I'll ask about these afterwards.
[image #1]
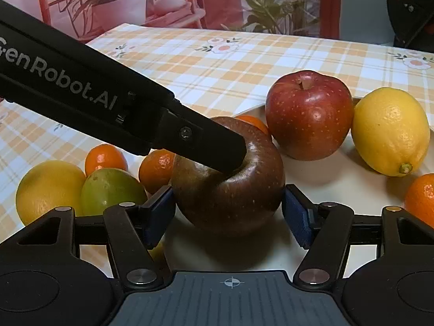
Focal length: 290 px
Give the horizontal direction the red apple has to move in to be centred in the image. left
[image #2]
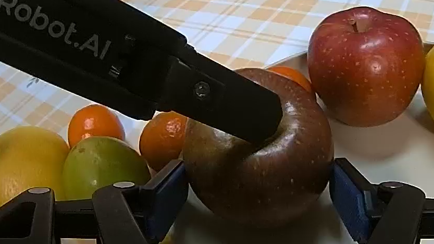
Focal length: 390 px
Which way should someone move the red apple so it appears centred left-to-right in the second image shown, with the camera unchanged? left
